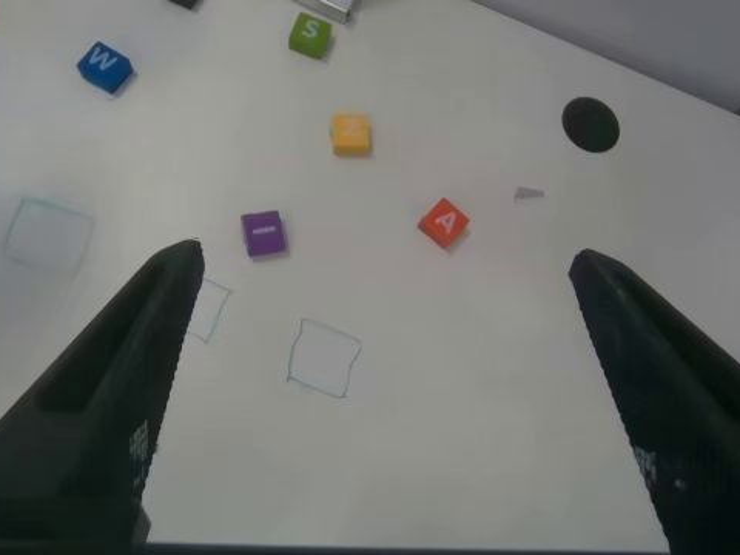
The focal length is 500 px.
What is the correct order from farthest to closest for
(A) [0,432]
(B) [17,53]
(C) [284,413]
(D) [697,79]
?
(D) [697,79] > (B) [17,53] > (C) [284,413] > (A) [0,432]

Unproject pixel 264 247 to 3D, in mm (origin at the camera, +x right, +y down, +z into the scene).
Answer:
(-82, -23, 384)

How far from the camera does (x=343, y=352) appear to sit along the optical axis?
0.389m

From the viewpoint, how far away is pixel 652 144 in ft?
1.628

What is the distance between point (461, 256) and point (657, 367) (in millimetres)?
337

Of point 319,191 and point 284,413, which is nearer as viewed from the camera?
point 284,413

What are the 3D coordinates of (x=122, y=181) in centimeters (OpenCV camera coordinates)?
(-19.7, -7.7, 38.9)

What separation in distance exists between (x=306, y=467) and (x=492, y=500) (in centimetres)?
14.5

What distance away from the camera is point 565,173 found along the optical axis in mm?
469

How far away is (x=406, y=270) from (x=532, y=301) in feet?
0.368

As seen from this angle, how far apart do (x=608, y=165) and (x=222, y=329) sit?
14.96 inches

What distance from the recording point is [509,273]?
1.421 feet

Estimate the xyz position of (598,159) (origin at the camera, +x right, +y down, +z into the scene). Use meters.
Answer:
(0.215, -0.111, 0.480)

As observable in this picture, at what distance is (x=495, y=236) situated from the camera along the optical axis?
43.9cm

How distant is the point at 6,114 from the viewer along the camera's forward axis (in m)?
0.384

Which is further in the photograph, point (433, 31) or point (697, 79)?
point (697, 79)

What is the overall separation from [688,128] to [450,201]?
269 mm

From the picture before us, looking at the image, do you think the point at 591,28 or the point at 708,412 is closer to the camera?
the point at 708,412

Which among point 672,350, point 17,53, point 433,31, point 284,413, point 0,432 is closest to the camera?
point 0,432

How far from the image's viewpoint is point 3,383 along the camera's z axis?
337 millimetres

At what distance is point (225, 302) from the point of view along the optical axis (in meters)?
0.381

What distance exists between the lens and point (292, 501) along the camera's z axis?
0.355 metres

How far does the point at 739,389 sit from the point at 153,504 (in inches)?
14.02
